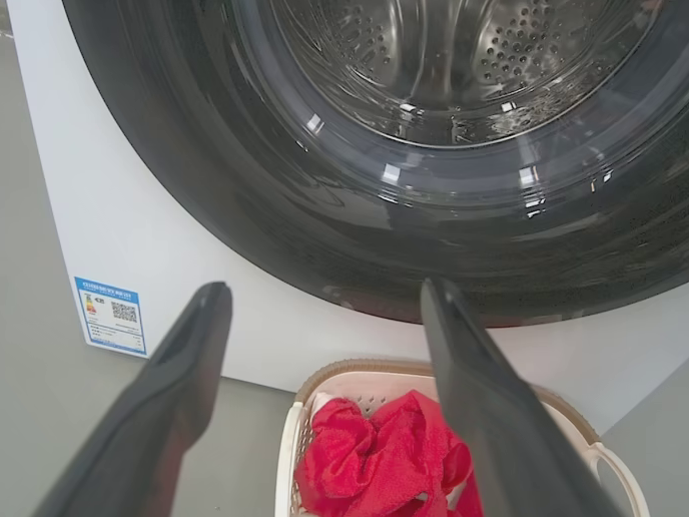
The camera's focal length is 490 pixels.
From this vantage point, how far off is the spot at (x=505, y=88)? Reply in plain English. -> I'd say 33.5 centimetres.
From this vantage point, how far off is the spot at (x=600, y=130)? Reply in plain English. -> I'd say 32.8 centimetres.
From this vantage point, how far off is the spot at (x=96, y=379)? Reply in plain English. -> I'd say 56.1 centimetres.
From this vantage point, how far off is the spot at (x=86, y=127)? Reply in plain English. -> I'd say 35.4 centimetres.
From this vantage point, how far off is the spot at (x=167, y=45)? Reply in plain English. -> I'd say 28.1 centimetres.
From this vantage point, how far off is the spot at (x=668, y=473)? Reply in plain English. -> I'd say 60.3 centimetres.
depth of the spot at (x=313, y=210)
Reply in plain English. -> 35.5 centimetres from the camera.
